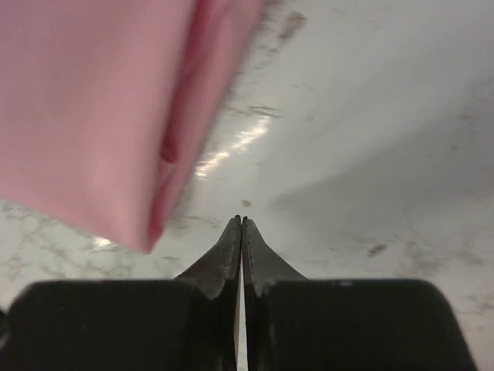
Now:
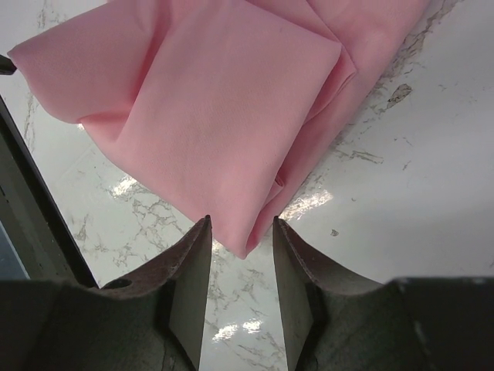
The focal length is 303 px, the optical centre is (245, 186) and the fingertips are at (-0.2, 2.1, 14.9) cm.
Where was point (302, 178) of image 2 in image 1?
[195, 149]
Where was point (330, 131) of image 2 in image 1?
[214, 85]
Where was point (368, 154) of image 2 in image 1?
[267, 108]
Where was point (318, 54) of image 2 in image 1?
out of view
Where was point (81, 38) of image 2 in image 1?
out of view
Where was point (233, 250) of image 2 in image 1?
[134, 247]
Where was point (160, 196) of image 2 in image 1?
[20, 204]
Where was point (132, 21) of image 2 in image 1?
out of view
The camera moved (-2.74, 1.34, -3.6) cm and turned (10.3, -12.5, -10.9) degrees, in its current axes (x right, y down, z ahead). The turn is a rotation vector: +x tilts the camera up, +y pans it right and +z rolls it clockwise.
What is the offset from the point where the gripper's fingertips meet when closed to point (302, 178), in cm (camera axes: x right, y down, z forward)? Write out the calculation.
In image 1: (195, 149)
Lens distortion: small
With the camera's turn undone = (195, 149) rotated by (-10.3, 12.5, 10.9) degrees = (264, 201)
Disparity in x = 264 - 302 = -38 px
Pixels from centre = 264 - 245 = 19 px
Depth = (focal length * move right - pixels from centre * move ahead) / disparity = (303 * (-2.74) - 19 * (-3.6)) / (-38) = (-830.22 - (-68.4)) / (-38) = -761.82 / (-38) = 20.0 cm
Right of the camera = (x - centre x) * depth / focal length = (302 - 245) * 20.0 / 303 = 3.8 cm
Down from the camera = (y - centre y) * depth / focal length = (178 - 186) * 20.0 / 303 = -0.5 cm
Offset = (right, down, depth) - fingertips = (3.8, -0.5, 20.0) - (-0.2, 2.1, 14.9) = (4.0, -2.6, 5.1) cm
If I closed now, would that point be between the fingertips? no
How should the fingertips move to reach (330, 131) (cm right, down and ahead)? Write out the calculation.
In image 1: (214, 85)
Lens distortion: small
With the camera's turn undone = (214, 85) rotated by (-10.3, 12.5, 10.9) degrees = (294, 144)
Disparity in x = 294 - 330 = -36 px
Pixels from centre = 294 - 245 = 49 px
Depth = (focal length * move right - pixels from centre * move ahead) / disparity = (303 * (-2.74) - 49 * (-3.6)) / (-36) = (-830.22 - (-176.4)) / (-36) = -653.82 / (-36) = 18.2 cm
Right of the camera = (x - centre x) * depth / focal length = (330 - 245) * 18.2 / 303 = 5.1 cm
Down from the camera = (y - centre y) * depth / focal length = (131 - 186) * 18.2 / 303 = -3.3 cm
Offset = (right, down, depth) - fingertips = (5.1, -3.3, 18.2) - (-0.2, 2.1, 14.9) = (5.3, -5.4, 3.3) cm
If I closed now, would that point be between the fingertips? no
